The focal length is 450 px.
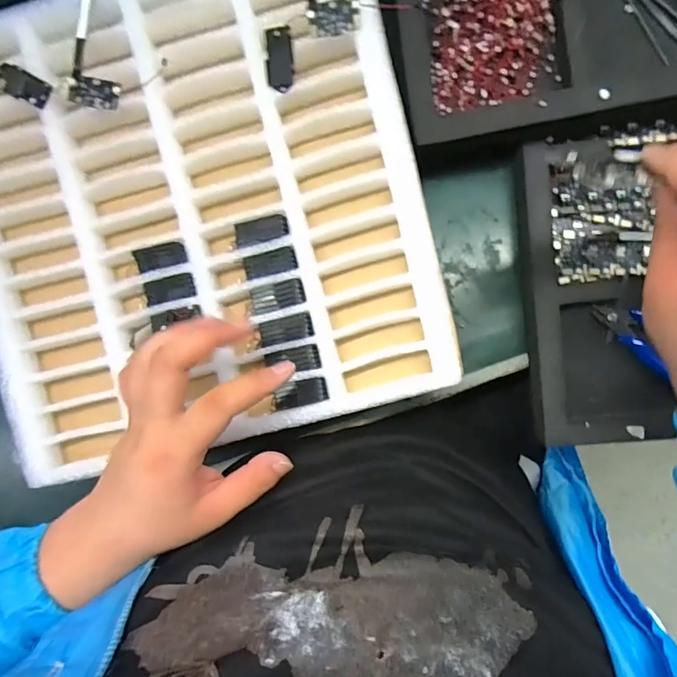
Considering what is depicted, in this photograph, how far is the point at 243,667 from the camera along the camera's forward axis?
0.634ft

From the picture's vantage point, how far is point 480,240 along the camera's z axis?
41.6 cm

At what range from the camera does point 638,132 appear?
38.5cm

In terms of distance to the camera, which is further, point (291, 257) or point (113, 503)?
point (291, 257)

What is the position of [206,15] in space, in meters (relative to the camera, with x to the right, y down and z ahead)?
(-0.093, -0.228, 0.370)

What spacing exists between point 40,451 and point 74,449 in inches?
1.17

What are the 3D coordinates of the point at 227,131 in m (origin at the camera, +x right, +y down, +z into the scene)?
(-0.082, -0.153, 0.376)

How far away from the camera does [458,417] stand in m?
0.533

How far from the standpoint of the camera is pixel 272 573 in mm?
254

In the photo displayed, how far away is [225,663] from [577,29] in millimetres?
470

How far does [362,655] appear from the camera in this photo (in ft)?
0.650

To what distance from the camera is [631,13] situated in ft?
1.206

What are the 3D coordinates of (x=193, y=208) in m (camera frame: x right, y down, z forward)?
(-0.105, -0.092, 0.362)

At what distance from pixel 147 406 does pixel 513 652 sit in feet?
0.766

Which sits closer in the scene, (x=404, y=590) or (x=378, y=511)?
(x=404, y=590)

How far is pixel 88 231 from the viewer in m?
0.372

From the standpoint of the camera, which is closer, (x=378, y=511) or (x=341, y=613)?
(x=341, y=613)

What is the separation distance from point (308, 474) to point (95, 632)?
0.519ft

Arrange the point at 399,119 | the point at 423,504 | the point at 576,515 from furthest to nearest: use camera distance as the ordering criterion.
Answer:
the point at 576,515 > the point at 399,119 > the point at 423,504

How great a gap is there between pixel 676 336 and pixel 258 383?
0.808 ft

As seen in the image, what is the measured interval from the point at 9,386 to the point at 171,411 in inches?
7.06

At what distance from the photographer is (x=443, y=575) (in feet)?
0.782

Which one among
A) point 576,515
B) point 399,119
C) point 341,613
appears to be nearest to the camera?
point 341,613
